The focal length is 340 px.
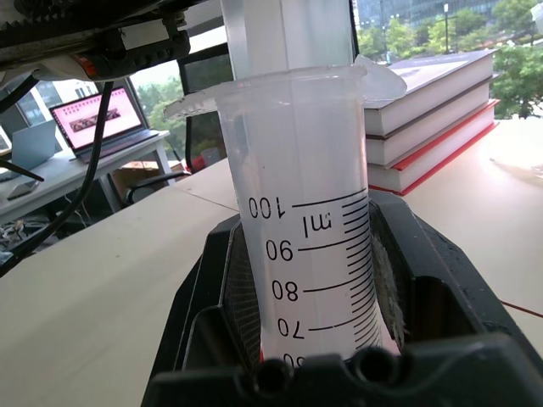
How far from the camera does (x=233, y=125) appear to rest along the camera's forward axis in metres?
0.073

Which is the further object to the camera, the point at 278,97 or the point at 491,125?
the point at 491,125

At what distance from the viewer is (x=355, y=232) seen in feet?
0.253

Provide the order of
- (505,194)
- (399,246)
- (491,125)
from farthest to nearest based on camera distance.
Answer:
(491,125) > (505,194) > (399,246)

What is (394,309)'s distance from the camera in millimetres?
69

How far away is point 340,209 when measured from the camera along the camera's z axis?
0.074 meters

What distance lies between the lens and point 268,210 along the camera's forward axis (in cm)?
7.4

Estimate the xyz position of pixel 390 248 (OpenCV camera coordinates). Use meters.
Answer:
(0.025, 0.010, 0.069)

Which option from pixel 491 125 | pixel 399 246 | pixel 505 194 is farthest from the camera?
pixel 491 125

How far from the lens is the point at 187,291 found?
68 millimetres

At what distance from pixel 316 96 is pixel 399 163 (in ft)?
1.182

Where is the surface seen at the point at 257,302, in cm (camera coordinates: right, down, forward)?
(-0.3, 2.6, 8.6)

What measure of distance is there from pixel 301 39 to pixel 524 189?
0.410 metres

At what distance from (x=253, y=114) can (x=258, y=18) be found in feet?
0.063

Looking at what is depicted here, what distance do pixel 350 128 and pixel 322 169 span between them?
11 mm

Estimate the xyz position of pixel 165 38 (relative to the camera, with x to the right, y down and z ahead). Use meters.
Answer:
(-0.036, -0.058, 0.116)

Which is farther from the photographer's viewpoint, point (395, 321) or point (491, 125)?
point (491, 125)

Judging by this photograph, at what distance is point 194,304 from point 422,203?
14.80 inches

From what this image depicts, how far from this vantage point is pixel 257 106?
0.069 m

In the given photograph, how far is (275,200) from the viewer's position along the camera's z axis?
0.239 feet

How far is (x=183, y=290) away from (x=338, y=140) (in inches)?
1.79

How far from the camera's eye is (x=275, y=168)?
7.1 cm
